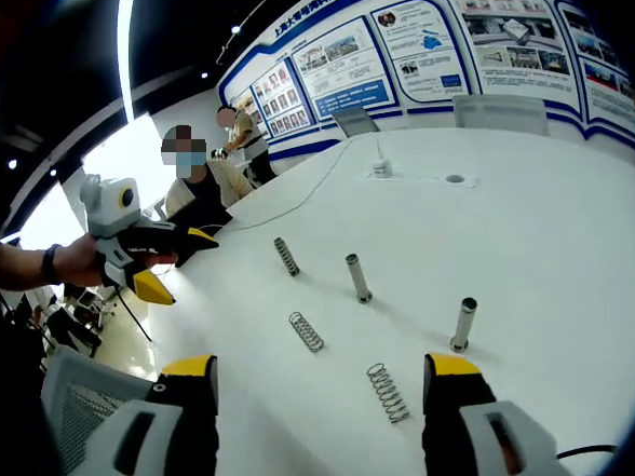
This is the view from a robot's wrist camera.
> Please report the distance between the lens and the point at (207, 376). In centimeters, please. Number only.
8
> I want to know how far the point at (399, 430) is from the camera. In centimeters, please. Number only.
11
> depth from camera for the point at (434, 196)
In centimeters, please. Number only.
36
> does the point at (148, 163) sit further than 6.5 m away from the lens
no
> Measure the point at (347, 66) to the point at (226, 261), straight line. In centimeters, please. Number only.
245
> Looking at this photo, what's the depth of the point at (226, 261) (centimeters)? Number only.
43
